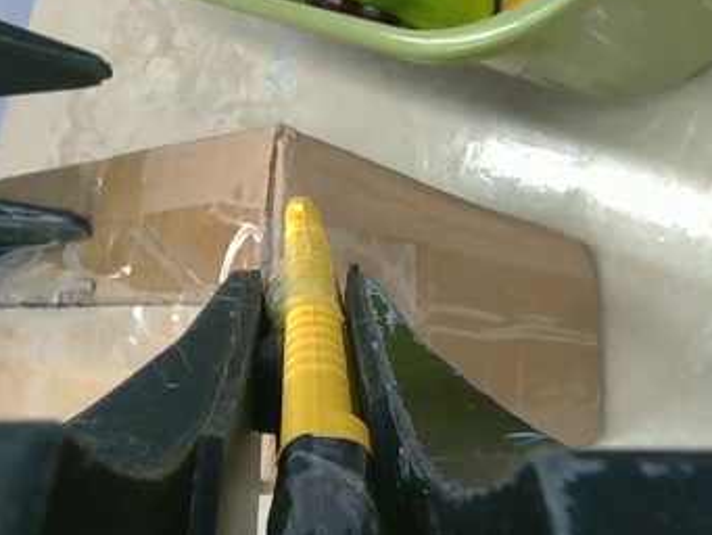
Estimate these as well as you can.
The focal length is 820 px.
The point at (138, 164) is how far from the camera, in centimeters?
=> 26.4 cm
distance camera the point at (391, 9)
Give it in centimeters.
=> 35.2 cm
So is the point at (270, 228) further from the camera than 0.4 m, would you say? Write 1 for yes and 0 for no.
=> 0
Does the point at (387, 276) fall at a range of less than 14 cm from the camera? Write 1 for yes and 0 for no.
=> 0
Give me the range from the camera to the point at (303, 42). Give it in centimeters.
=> 51.7 cm
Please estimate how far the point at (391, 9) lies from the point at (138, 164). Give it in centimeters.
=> 14.7 cm
